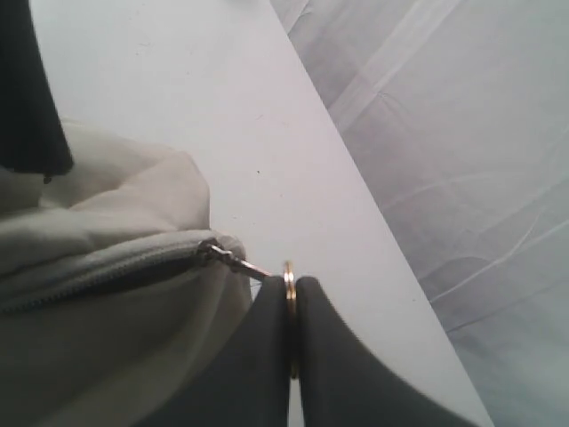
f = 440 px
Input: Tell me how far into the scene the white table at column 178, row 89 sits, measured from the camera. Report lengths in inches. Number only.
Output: 20.9
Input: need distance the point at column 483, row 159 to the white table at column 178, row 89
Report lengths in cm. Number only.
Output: 40.0
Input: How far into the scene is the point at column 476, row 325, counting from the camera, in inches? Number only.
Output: 23.4
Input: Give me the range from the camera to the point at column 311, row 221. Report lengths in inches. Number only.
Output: 20.8
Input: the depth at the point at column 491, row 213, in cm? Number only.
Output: 57.2
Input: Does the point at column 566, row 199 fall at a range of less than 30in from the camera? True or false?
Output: true
